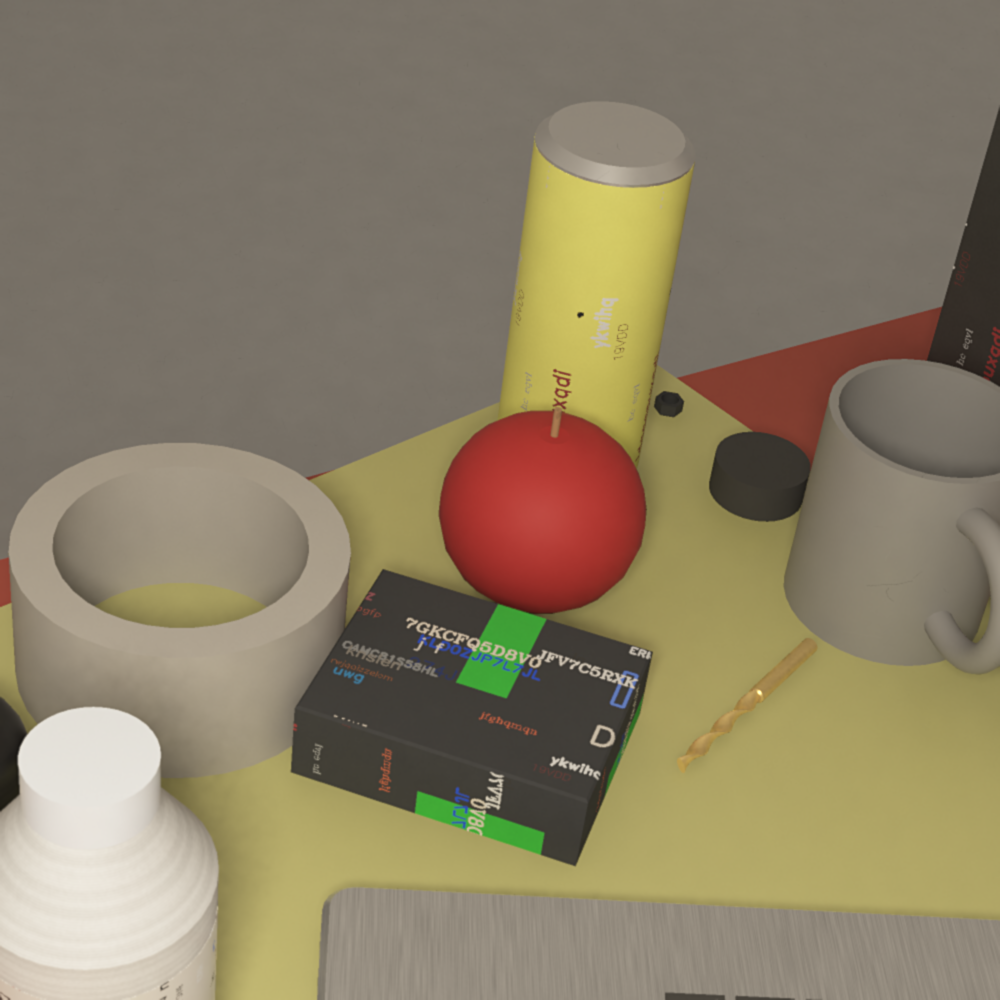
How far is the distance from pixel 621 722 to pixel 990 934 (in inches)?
4.71

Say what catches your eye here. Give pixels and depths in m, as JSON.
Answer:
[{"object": "nut", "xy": [668, 404], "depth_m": 0.764}, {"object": "can", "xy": [597, 265], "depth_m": 0.655}]

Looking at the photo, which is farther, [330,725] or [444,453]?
[444,453]

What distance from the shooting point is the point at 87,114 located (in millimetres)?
2721

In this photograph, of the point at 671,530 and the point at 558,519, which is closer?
the point at 558,519

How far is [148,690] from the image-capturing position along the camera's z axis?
0.57m

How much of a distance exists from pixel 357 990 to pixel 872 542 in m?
0.23

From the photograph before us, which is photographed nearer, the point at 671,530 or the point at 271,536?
the point at 271,536

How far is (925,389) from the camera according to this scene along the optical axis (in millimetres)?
677

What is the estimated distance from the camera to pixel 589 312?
666 mm

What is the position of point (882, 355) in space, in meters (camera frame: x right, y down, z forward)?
(0.156, -0.059, 0.821)

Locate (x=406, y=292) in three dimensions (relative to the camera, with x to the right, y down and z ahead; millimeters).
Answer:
(-114, -253, 2453)

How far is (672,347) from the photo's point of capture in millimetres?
2420

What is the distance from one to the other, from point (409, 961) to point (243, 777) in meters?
0.09

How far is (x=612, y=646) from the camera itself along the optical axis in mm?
617

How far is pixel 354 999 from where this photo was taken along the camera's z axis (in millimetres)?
521

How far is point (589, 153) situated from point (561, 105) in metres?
2.30

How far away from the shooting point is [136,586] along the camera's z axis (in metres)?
0.66
